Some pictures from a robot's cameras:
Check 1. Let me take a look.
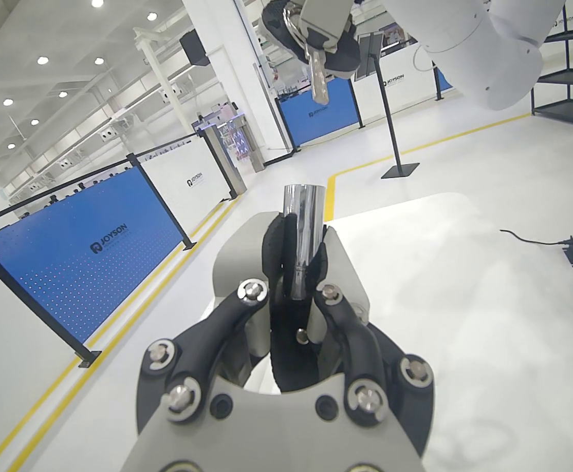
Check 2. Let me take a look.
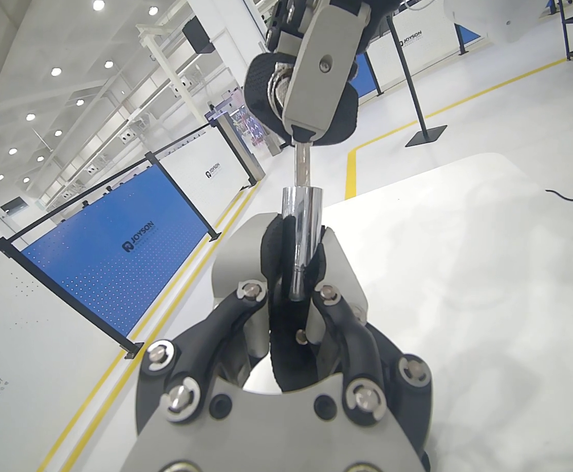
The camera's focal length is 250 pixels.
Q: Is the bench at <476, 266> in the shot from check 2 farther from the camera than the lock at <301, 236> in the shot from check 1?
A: yep
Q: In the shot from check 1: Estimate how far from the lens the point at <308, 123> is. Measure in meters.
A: approximately 5.06 meters
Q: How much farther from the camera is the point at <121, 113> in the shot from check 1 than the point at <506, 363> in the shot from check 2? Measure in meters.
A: 4.95 meters
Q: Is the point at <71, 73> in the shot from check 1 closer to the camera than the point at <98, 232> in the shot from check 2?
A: nope
